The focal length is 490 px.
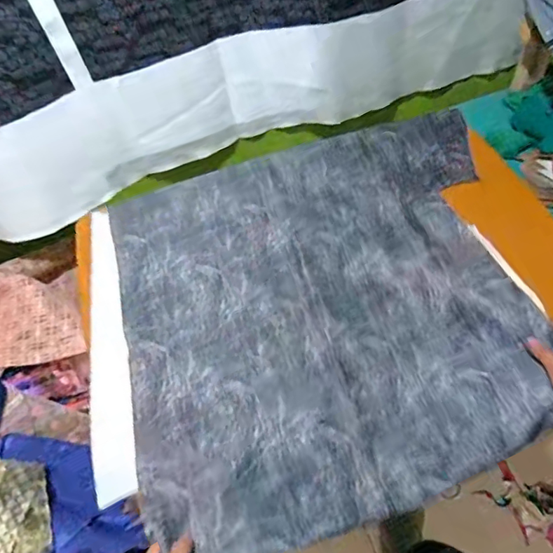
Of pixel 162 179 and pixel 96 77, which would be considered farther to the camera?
pixel 162 179

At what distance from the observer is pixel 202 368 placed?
2.243 ft

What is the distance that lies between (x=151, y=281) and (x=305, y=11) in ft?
1.789

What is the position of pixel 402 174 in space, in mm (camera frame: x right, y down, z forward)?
(229, -184, 851)

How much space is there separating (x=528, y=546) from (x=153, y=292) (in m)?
1.095

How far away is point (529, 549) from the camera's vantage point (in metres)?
1.153

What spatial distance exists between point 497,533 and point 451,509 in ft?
0.404

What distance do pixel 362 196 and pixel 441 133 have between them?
0.762ft

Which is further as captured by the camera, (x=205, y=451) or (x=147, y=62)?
(x=147, y=62)

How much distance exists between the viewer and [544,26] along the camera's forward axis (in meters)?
0.826

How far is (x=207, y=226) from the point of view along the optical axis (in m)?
0.829

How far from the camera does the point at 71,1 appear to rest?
28.41 inches

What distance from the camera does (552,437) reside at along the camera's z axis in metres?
1.210

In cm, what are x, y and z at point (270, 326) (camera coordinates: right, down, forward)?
(-0.5, 7.1, 70.6)

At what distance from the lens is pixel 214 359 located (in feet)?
2.267

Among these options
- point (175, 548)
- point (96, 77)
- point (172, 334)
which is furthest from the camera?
point (96, 77)

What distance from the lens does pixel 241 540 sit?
0.542 metres

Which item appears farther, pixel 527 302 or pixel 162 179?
pixel 162 179

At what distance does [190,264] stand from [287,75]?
476 mm

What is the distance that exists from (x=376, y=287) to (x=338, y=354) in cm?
12.4

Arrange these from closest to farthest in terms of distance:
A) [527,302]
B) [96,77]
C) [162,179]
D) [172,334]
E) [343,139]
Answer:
1. [527,302]
2. [172,334]
3. [96,77]
4. [343,139]
5. [162,179]

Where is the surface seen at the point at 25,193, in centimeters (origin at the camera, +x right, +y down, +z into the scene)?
(-44.7, -15.2, 94.4)

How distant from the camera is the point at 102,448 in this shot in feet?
2.120
